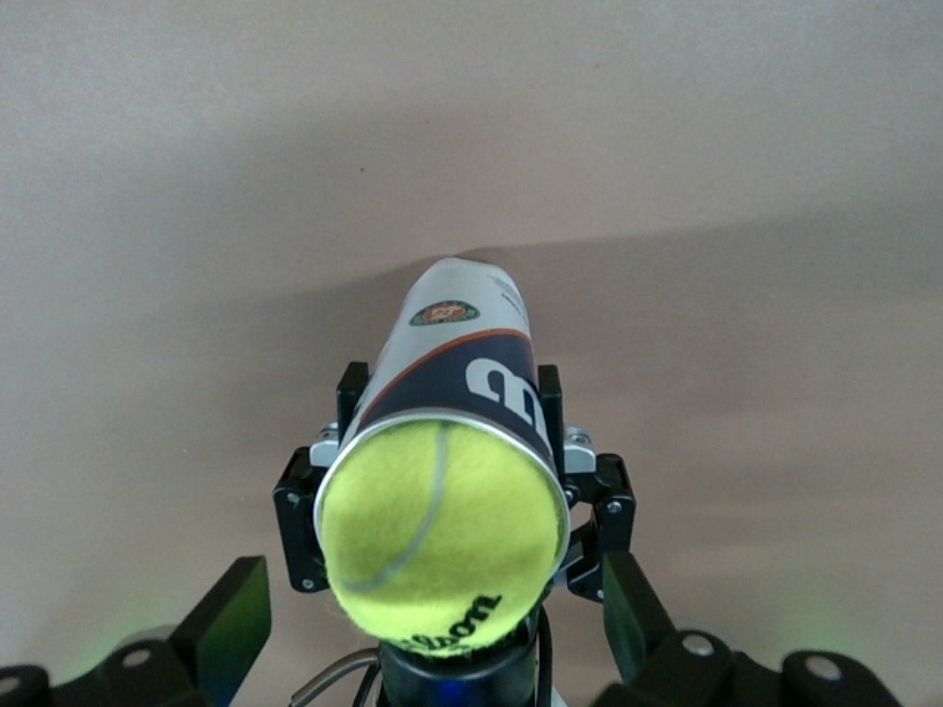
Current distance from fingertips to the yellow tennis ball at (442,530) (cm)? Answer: 1.0 cm.
